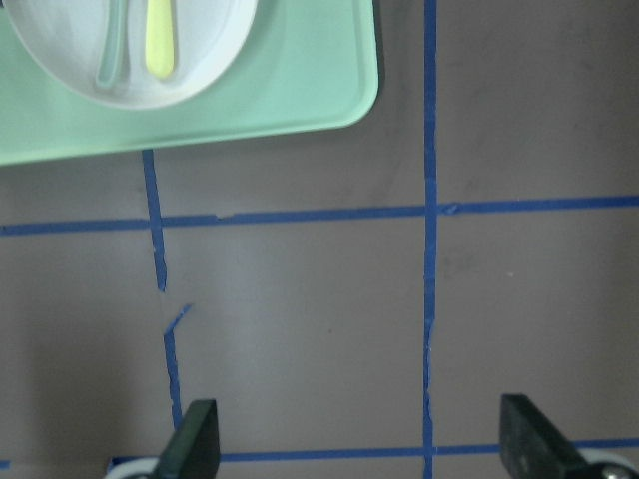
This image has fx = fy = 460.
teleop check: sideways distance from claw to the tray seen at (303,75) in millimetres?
left by 29 mm
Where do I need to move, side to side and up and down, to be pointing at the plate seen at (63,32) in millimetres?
left by 221 mm, then up by 202 mm
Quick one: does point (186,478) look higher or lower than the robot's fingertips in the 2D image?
lower
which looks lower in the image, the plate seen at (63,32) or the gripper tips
the gripper tips
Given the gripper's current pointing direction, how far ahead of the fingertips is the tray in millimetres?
roughly 239 mm
